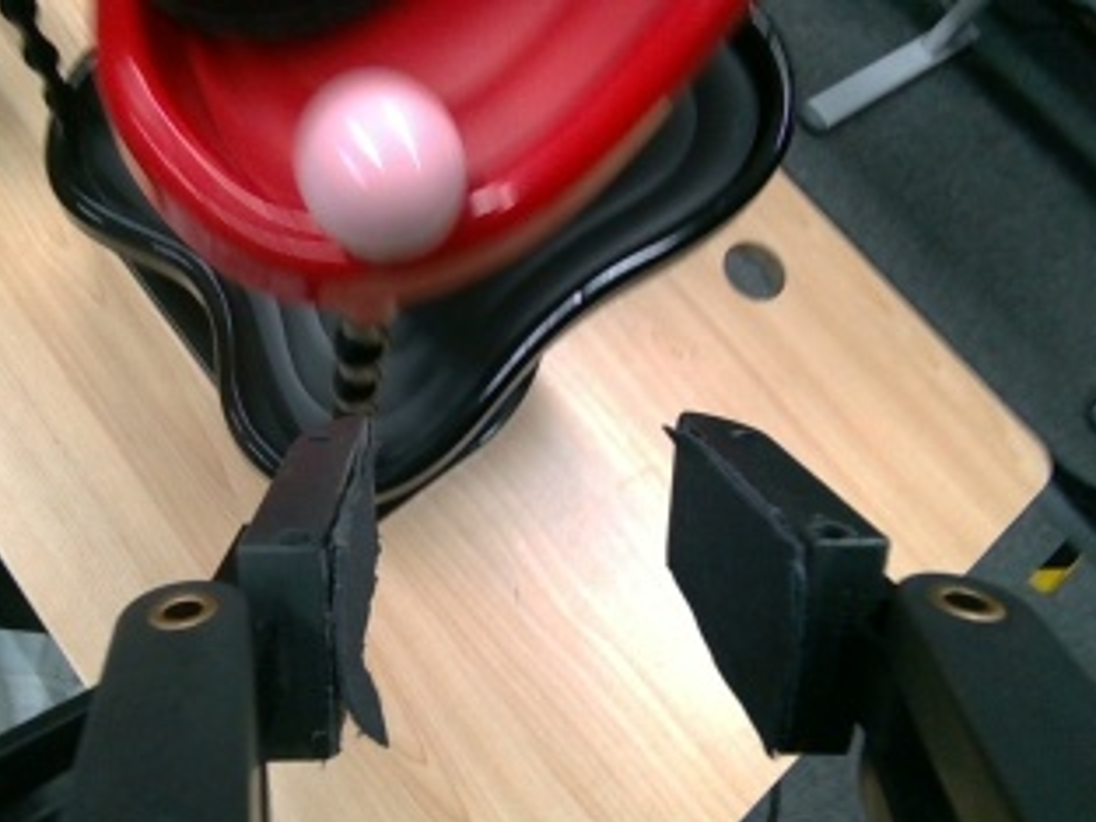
The width across the pink ball near x=379, y=162 works out to 1.2 inches.
Comparing how far the red tray near x=246, y=194 and the pink ball near x=379, y=162 are from the camera, the nearer is the pink ball.
